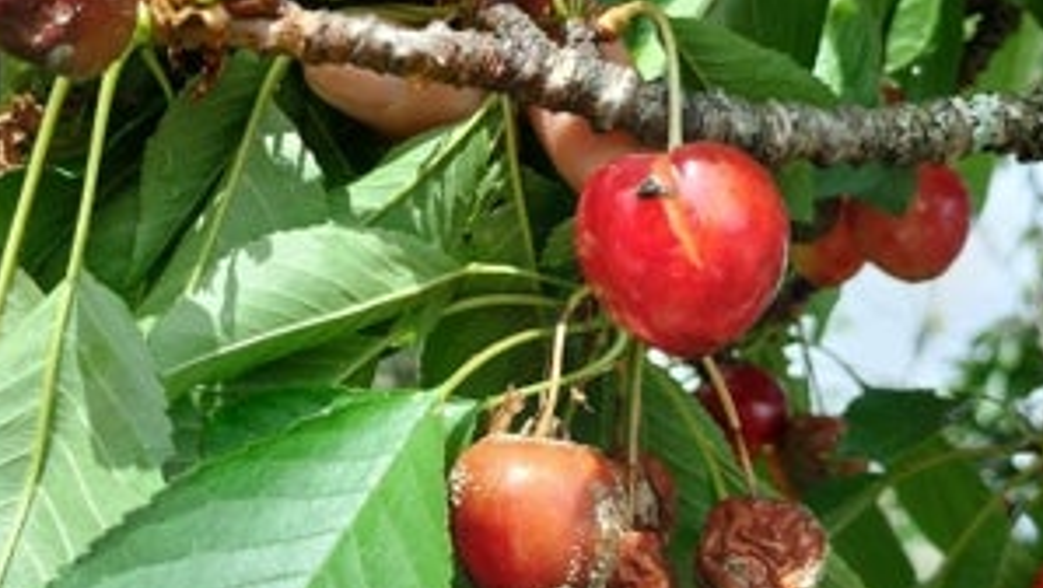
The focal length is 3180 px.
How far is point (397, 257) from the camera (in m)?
0.34
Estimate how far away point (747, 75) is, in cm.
35.8
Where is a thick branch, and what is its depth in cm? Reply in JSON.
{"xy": [705, 113], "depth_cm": 34.3}
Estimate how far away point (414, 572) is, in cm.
29.9
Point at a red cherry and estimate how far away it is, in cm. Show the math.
Location: (684, 243)
Opposite edges: (582, 190), (775, 292)
Size in the image = sqrt((775 - 582)**2 + (292 - 190)**2) = 218 px
Actual size ~ 2.2 cm
Depth = focal length * actual size / size in the image = 3180 * 2.2 / 218 = 32.1 cm
